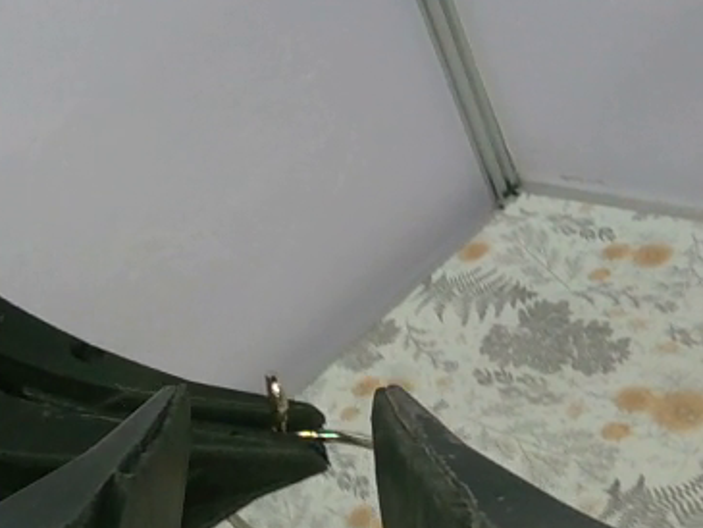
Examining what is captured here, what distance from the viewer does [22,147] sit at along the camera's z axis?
0.710m

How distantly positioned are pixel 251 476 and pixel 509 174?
886 millimetres

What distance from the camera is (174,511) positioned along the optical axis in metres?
0.121

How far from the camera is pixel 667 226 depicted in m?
0.849

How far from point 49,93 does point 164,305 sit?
0.838 feet

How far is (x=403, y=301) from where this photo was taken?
3.069ft

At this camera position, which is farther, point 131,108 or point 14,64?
point 131,108

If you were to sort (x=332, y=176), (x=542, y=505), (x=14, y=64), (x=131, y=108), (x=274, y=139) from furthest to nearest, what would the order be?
(x=332, y=176) → (x=274, y=139) → (x=131, y=108) → (x=14, y=64) → (x=542, y=505)

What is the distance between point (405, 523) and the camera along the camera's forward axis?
0.354 ft

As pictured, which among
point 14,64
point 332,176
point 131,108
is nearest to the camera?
point 14,64

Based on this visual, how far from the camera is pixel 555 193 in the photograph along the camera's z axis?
992 mm

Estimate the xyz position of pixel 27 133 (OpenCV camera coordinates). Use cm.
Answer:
(-31.2, -12.6, 71.0)

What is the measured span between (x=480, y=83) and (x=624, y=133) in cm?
20.2

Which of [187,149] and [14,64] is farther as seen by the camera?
[187,149]

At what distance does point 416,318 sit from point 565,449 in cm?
27.5

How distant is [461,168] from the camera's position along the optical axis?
1043mm

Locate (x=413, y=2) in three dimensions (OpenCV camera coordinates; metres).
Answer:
(0.073, -0.315, 0.939)

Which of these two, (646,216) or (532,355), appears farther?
(646,216)

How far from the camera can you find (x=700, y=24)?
731 millimetres

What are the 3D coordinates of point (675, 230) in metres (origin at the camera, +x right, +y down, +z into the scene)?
(0.344, -0.035, 0.839)

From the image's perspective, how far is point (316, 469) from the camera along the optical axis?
0.239 meters

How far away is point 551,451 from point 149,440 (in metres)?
0.607

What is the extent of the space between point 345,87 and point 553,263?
0.316 metres
